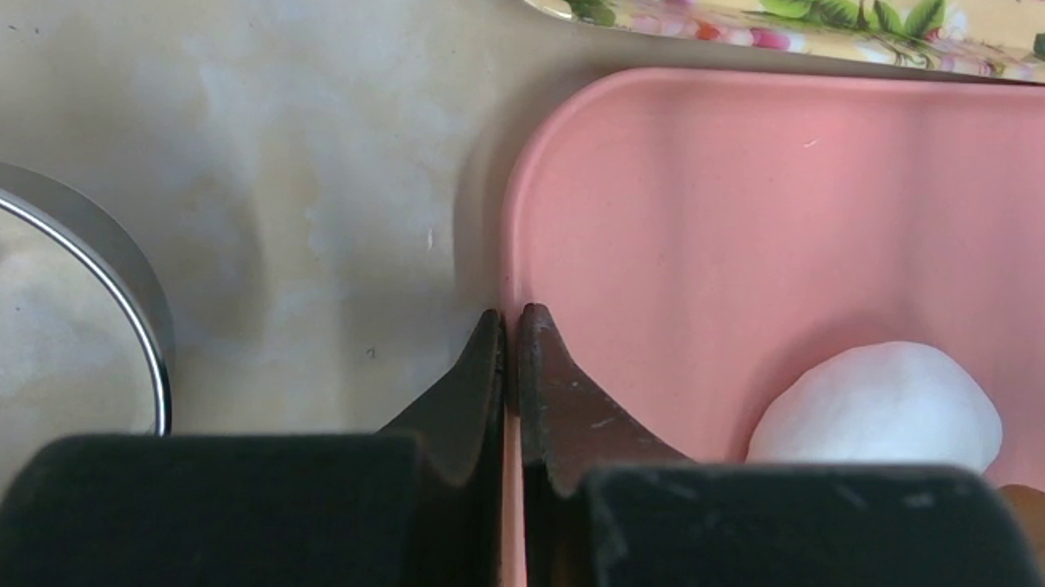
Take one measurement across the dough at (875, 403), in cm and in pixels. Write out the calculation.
True size ~ 5.5 cm
Endpoints: (775, 399), (995, 409)
Size in the image = sqrt((995 - 775)**2 + (409 - 399)**2) = 220 px
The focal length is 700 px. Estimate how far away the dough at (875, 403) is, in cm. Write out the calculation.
Distance = focal length * true size / size in the image = 700 * 5.5 / 220 = 17.5 cm
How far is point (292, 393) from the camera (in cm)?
13.9
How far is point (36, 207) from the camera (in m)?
0.12
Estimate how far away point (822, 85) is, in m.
0.17
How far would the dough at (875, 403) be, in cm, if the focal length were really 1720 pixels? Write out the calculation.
Distance = focal length * true size / size in the image = 1720 * 5.5 / 220 = 43.0 cm
